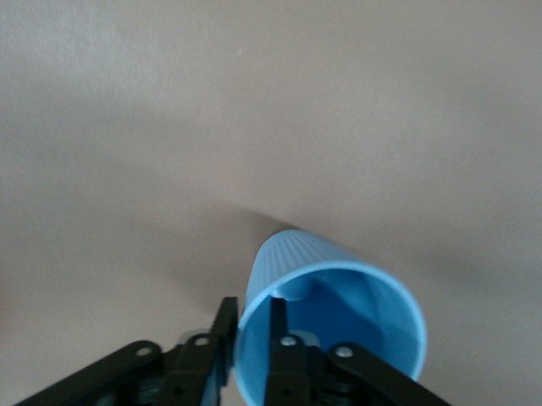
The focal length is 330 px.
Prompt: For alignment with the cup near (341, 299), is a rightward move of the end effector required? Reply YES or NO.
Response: YES

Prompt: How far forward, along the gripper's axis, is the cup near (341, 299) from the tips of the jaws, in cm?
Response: 5.3 cm

